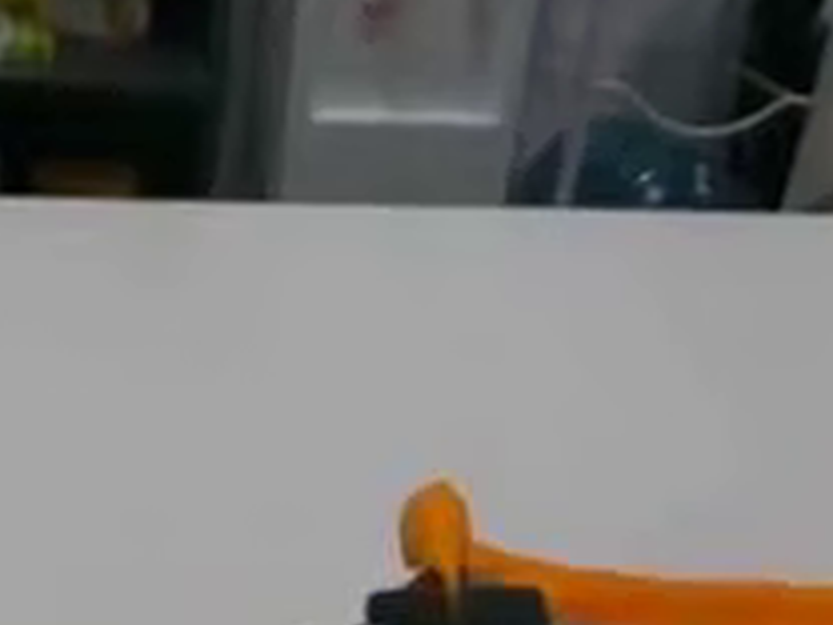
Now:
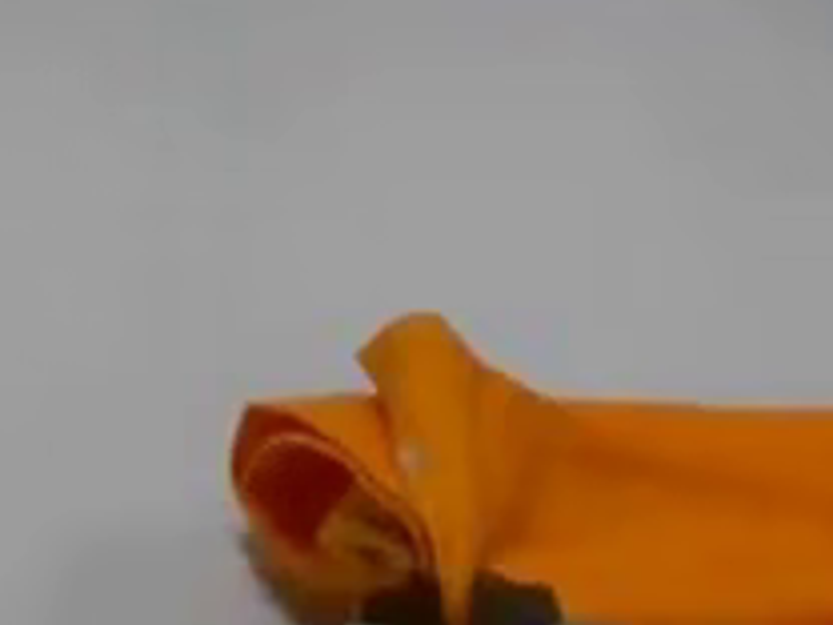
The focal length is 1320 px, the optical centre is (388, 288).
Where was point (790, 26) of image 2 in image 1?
[780, 370]
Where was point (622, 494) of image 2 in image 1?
out of view
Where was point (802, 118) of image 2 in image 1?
[825, 526]
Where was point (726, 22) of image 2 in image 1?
[710, 372]
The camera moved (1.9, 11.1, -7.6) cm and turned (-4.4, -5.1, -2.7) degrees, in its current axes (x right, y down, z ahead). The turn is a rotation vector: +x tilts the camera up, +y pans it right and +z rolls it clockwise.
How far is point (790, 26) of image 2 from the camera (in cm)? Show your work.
In image 1: (780, 370)
Lens distortion: small
Corrected for the turn = (780, 370) rotated by (4.4, 5.1, 2.7) degrees = (908, 291)
Parallax in y = 291 - 26 = 265 px
Pixels from centre = 291 - 288 = 3 px
Depth = (focal length * move down - pixels from centre * move ahead) / parallax = (1320 * 11.1 - 3 * (-7.6)) / 265 = (14652 - (-22.8)) / 265 = 14674.8 / 265 = 55.4 cm
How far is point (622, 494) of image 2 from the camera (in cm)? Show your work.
In image 1: out of view, so can't triangulate
Depth by eye: about 27.8 cm
